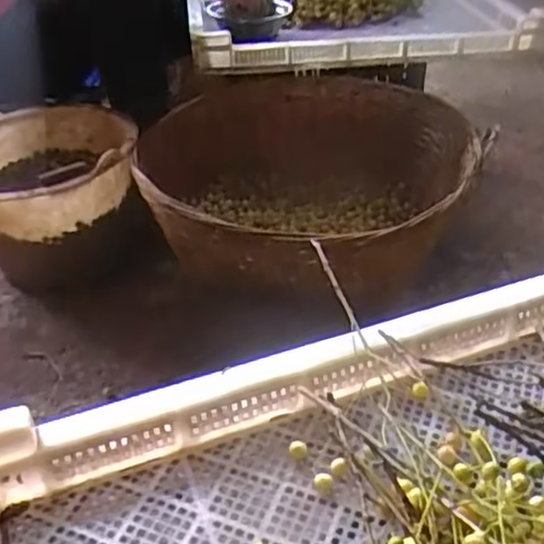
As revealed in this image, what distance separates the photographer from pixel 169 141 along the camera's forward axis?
1202 mm

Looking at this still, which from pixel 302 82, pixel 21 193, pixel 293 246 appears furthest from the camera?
pixel 302 82

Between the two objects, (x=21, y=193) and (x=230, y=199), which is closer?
(x=21, y=193)

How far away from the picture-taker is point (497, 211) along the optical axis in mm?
1220

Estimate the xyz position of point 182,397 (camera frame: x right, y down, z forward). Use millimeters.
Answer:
(-63, 88, 480)

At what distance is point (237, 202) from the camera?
114.7 cm

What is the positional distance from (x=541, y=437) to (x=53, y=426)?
1.037ft

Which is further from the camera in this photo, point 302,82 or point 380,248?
point 302,82

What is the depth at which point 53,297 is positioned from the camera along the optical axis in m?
1.123

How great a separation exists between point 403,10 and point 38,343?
2.952 feet

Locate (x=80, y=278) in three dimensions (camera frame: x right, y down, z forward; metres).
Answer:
(-0.307, 0.010, 1.101)

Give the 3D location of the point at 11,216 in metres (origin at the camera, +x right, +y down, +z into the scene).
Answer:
(-0.378, -0.080, 1.005)

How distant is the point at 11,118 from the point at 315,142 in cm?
52.5

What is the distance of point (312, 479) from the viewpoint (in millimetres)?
461

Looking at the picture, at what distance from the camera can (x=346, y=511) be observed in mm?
446

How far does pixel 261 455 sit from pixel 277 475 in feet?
0.066

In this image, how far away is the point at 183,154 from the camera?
1.212m

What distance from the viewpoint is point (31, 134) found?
3.871 ft

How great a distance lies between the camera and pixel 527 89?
1.641 m

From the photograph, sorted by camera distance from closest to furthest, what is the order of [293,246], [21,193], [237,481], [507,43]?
[237,481] < [293,246] < [21,193] < [507,43]

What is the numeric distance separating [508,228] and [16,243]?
812mm

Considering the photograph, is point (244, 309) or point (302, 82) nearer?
point (244, 309)

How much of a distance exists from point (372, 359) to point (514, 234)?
746 mm
